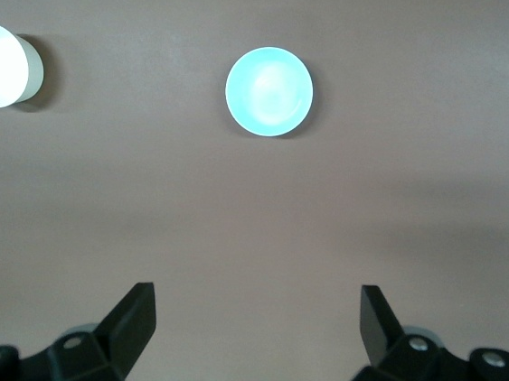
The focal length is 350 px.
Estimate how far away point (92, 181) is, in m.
0.562
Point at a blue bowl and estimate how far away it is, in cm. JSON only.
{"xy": [268, 85], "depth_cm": 51.3}
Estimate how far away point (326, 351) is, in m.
0.571
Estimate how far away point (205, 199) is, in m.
0.551
